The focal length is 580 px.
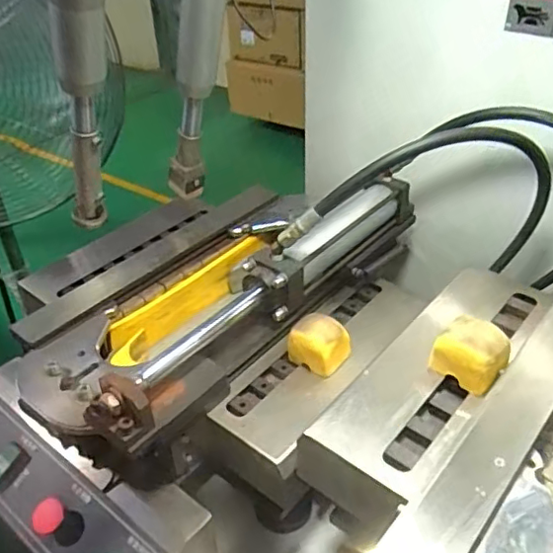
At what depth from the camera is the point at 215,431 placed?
693 mm

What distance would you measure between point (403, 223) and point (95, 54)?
0.518 m

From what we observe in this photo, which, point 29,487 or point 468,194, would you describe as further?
point 468,194

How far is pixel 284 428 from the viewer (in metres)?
0.670

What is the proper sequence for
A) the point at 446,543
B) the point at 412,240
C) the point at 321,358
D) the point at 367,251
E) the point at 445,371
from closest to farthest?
the point at 446,543 → the point at 445,371 → the point at 321,358 → the point at 367,251 → the point at 412,240

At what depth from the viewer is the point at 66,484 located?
0.717 metres

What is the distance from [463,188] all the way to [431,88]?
0.686 ft

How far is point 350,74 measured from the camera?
100.6 cm

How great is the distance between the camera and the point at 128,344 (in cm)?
80.8

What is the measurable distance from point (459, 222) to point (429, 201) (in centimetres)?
6.0

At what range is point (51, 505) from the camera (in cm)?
68.9

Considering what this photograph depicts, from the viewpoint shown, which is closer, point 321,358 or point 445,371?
point 445,371

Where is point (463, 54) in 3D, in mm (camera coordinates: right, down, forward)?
(310, -367, 965)

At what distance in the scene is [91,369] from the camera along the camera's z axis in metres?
0.718

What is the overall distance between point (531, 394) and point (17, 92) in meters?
1.083

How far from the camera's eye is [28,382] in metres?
0.720

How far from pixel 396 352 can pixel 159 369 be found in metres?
0.261

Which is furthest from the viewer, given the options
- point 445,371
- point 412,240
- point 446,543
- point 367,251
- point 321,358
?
point 412,240

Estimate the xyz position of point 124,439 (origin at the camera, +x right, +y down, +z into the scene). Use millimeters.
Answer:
(-157, 169, 602)

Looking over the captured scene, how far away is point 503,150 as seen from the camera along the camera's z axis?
2.724 feet

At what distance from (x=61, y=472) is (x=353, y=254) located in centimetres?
48.3

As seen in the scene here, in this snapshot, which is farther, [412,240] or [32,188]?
[32,188]

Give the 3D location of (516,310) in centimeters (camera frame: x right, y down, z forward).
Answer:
(28.8, 4.1, 69.8)
